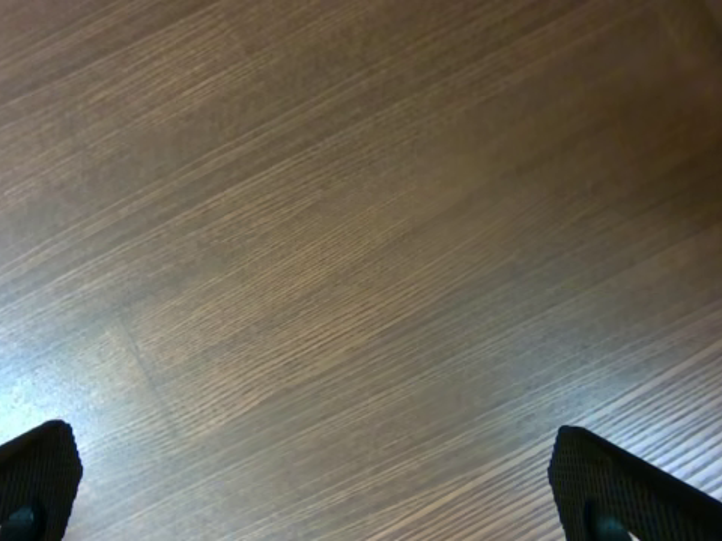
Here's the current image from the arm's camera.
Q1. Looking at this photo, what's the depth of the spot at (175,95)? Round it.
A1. 32 centimetres.

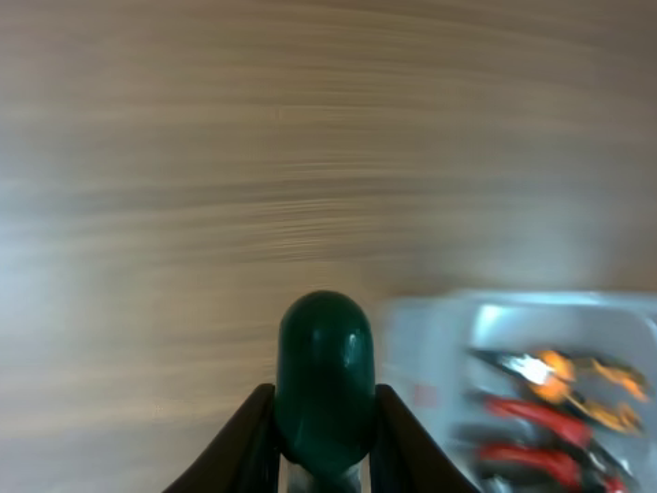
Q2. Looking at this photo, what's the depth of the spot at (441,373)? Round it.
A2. 33 centimetres.

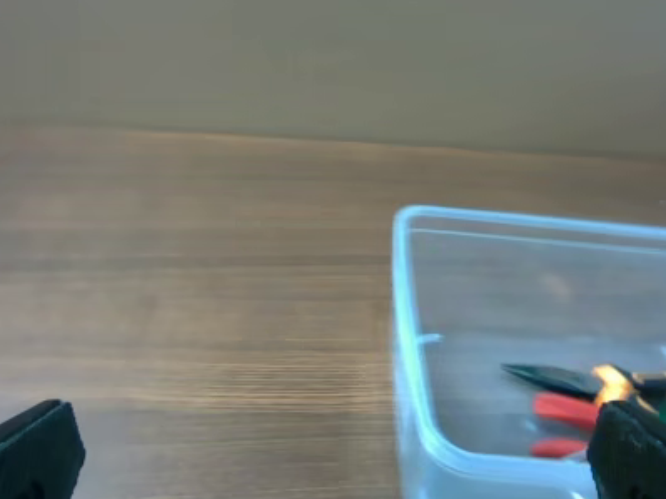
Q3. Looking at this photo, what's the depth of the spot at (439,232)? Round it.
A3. 35 centimetres.

